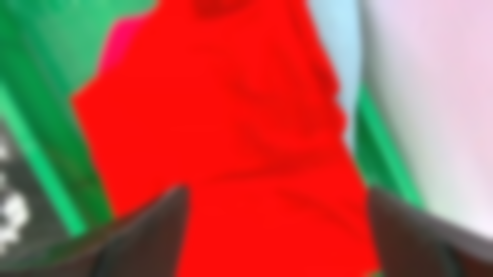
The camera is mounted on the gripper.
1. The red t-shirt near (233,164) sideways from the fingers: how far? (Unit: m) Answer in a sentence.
The off-center distance of the red t-shirt near (233,164) from the gripper centerline is 0.030 metres to the left.
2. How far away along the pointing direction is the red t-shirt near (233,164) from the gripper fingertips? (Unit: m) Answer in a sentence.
To be level with the red t-shirt near (233,164), the gripper must still advance 0.058 metres.
